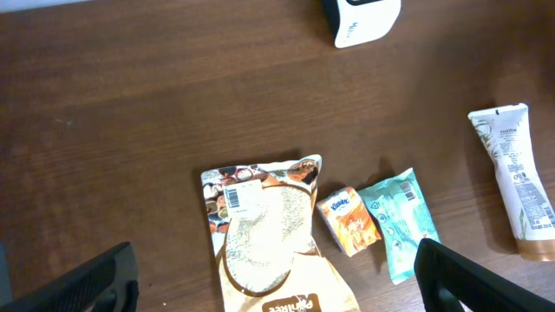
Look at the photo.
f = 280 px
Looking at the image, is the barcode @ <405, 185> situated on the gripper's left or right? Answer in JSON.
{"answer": "right"}
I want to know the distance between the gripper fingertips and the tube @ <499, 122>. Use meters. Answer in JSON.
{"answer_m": 0.447}
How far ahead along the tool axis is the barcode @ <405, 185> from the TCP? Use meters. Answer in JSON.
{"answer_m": 0.238}
